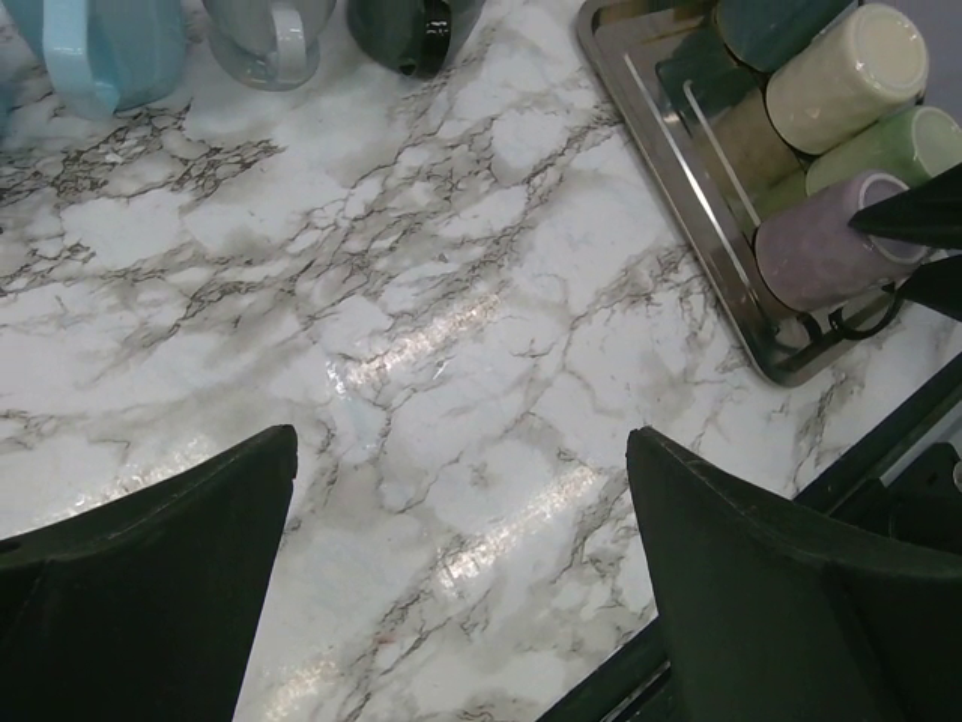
If I drag the dark mug at (x=412, y=36) straight toward the pale blue cup at (x=111, y=53), which way does it move in the image, left or right?
Left
If this photo were rotated 90 degrees counterclockwise, would the dark mug at (x=412, y=36) end up above or below the pale blue cup at (x=111, y=53)?
Above
